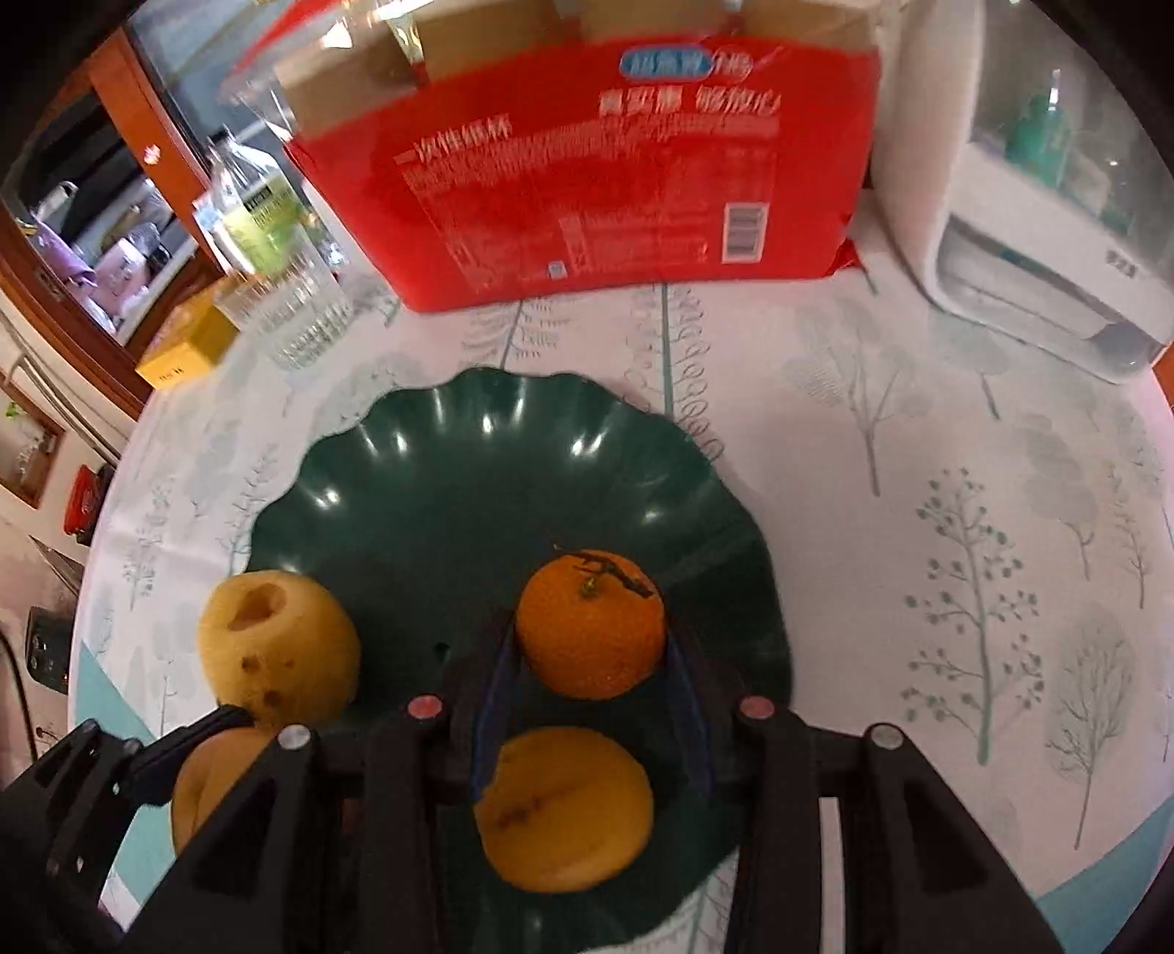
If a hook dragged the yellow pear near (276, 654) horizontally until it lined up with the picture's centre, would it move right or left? right
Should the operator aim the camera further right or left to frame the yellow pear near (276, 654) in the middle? left
